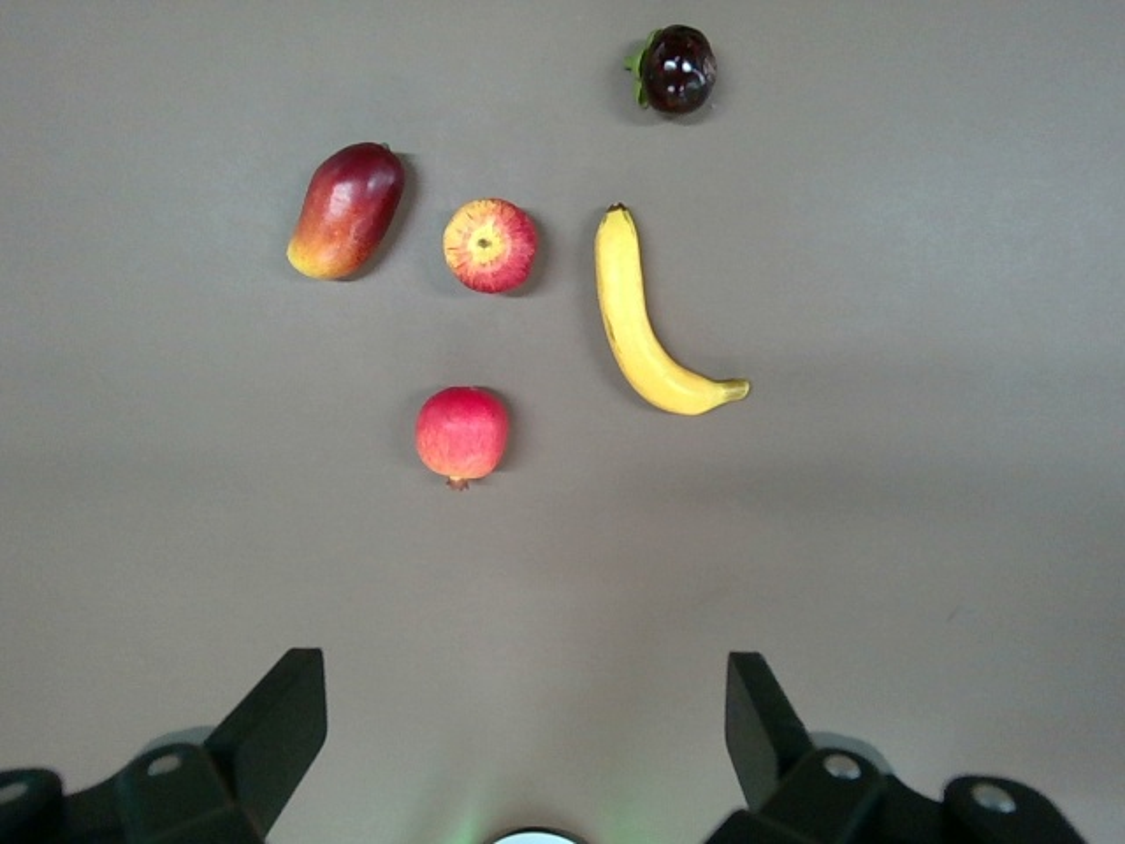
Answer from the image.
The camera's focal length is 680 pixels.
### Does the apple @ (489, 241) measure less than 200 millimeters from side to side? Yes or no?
yes

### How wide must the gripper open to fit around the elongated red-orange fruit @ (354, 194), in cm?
about 6.4 centimeters

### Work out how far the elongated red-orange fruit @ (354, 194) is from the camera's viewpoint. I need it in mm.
about 523 millimeters

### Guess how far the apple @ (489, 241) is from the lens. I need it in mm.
about 518 millimeters

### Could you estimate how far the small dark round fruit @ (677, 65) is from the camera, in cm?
about 49.7 centimeters

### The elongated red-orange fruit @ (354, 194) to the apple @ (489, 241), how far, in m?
about 0.112 meters

